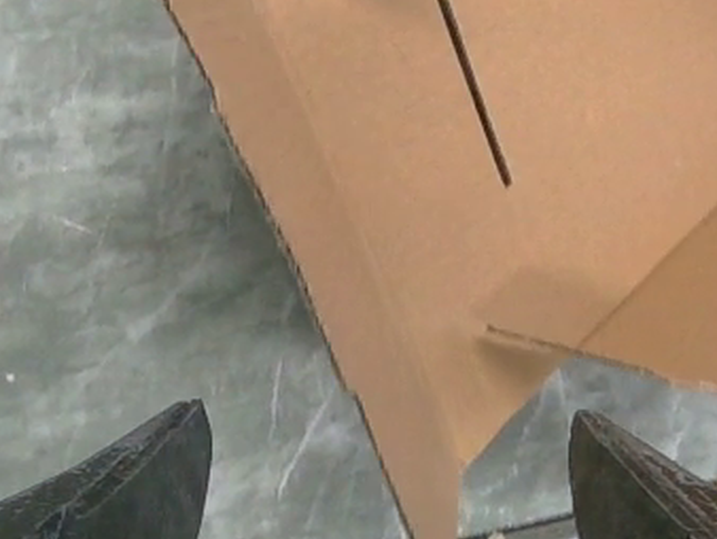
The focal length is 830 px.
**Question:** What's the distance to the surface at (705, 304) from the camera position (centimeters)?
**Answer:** Approximately 27.6 centimeters.

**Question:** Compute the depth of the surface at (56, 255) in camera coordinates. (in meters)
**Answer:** I'd say 0.265 meters.

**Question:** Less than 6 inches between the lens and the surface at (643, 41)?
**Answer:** nope

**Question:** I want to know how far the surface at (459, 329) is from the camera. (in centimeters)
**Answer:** About 24.1 centimeters from the camera.

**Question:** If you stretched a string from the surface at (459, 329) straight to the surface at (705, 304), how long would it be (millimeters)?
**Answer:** Roughly 95 millimeters in a straight line.

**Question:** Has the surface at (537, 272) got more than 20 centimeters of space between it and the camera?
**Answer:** yep

